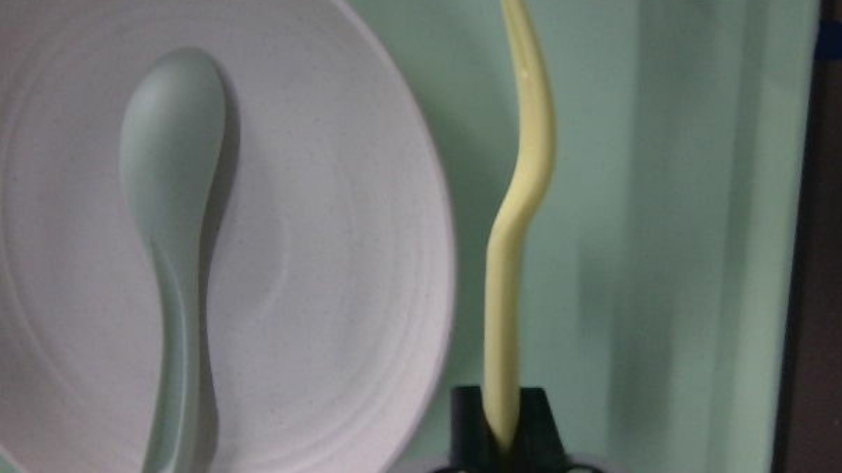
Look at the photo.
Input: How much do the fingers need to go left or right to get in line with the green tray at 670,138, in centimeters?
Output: 4.9cm to the right
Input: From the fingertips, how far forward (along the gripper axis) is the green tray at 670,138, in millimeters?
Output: 26mm
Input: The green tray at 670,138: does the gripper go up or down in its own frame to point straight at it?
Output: up
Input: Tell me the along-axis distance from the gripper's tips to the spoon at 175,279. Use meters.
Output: 0.052m
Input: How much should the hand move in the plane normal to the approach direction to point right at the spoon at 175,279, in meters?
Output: 0.102m to the left and 0.025m up
